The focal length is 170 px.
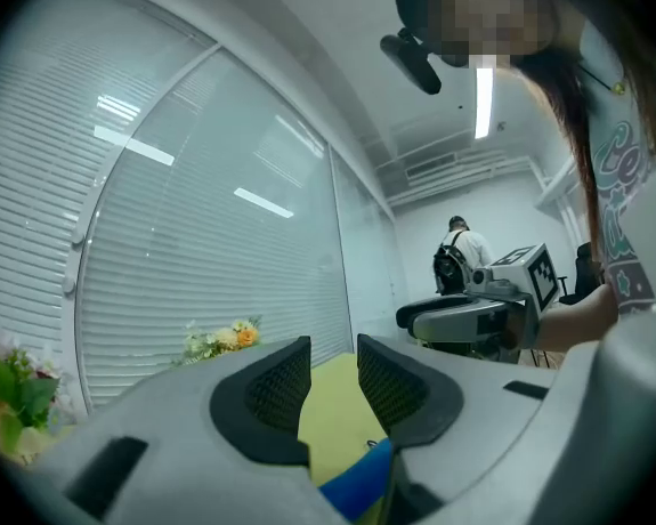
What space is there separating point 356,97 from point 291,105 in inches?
52.79

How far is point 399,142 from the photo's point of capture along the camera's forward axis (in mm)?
2283

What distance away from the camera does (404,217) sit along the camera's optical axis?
3.030 metres

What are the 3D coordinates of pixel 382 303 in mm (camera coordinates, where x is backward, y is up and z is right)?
(-1530, -376, 500)

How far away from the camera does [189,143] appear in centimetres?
39.1

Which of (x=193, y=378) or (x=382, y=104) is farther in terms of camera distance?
(x=382, y=104)

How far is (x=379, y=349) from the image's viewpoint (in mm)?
93

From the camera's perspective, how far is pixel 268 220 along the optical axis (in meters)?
0.634

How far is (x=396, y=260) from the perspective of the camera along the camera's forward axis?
2.400 meters

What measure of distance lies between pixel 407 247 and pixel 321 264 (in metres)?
2.505

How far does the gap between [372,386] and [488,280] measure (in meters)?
0.190

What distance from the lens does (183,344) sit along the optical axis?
0.308 m

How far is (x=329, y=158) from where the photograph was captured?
4.098 ft

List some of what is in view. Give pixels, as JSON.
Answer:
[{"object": "person", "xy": [476, 244]}, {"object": "towel", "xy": [353, 483]}]

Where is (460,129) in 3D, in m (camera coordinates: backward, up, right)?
(-1.895, 2.118, 2.145)

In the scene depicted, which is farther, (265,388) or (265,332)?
(265,332)

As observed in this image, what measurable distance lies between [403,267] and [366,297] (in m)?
1.819

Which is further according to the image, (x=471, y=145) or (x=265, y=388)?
(x=471, y=145)
